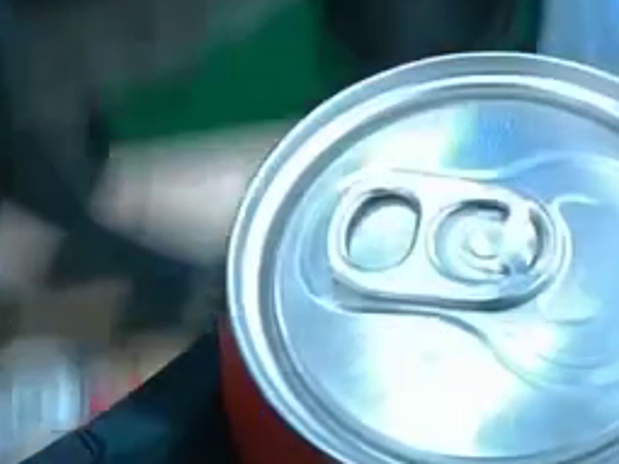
| point (479,341) distance to camera | 8cm |
| point (120,460)–point (557,205) distance | 5cm |
| point (564,457) camera distance | 7cm |
| camera-to-point (489,431) distance | 7cm |
| range to point (396,163) | 9cm |
| point (396,163) to point (489,431) straight line | 3cm |
| d(point (341,146), point (479,341)) | 3cm |
| depth of point (120,460) | 7cm |
